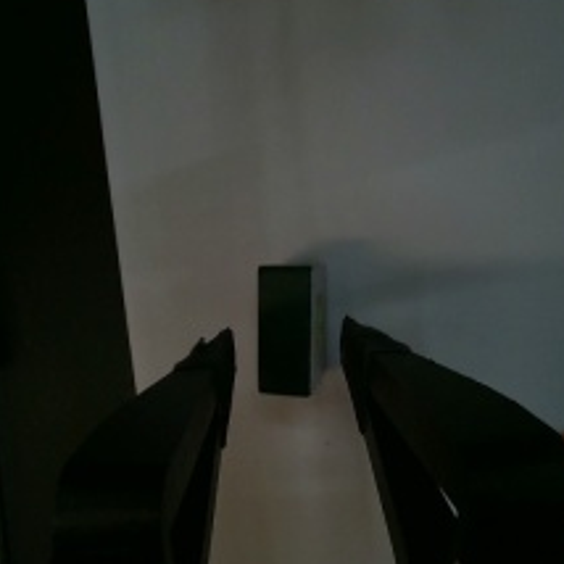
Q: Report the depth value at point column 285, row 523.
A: about 181 mm
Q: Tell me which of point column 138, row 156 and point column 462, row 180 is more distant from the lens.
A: point column 138, row 156
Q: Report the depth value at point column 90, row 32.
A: about 197 mm
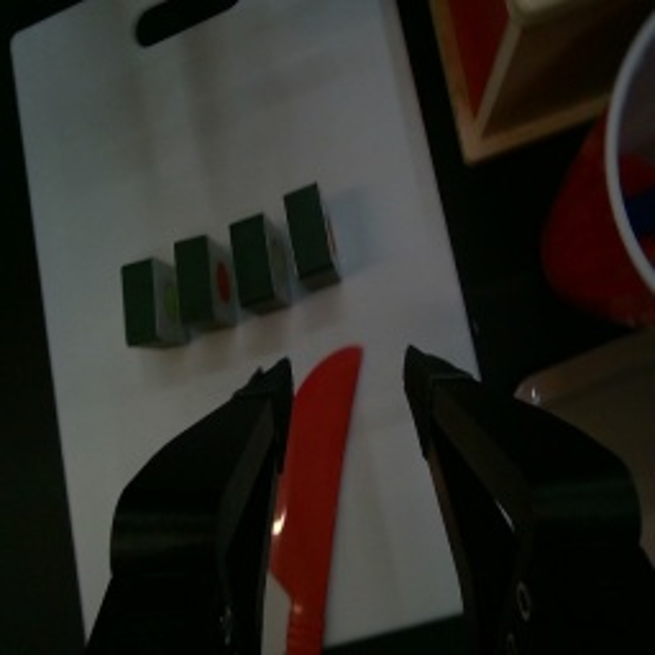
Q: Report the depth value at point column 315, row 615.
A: about 229 mm
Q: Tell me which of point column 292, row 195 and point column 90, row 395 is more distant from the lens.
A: point column 90, row 395
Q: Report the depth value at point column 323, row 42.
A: about 253 mm
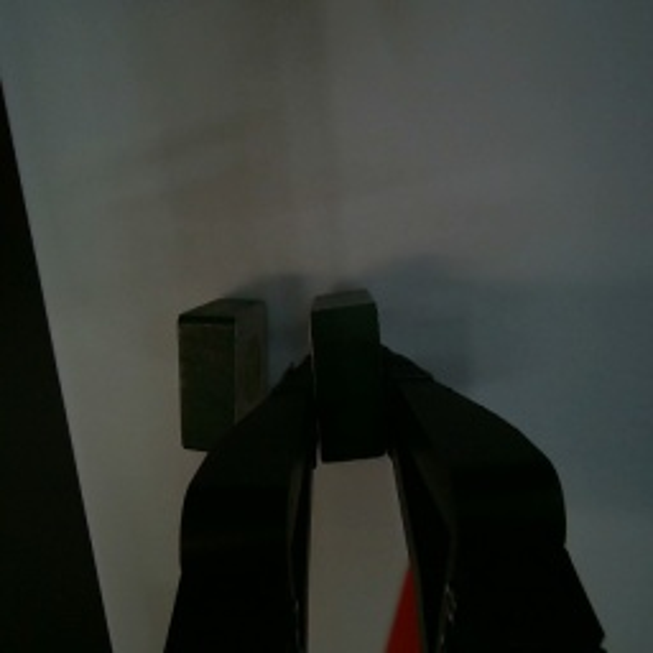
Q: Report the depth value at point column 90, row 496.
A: about 176 mm
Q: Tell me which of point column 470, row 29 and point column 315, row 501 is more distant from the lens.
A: point column 315, row 501
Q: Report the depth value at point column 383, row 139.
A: about 141 mm
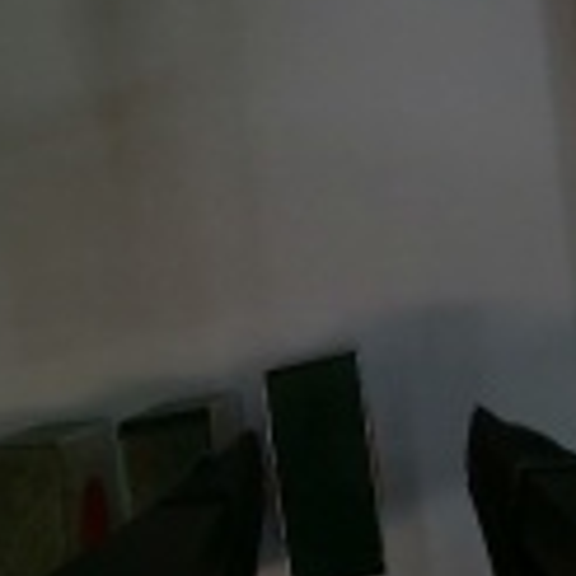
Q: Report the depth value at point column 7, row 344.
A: about 188 mm
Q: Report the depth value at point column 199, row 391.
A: about 184 mm
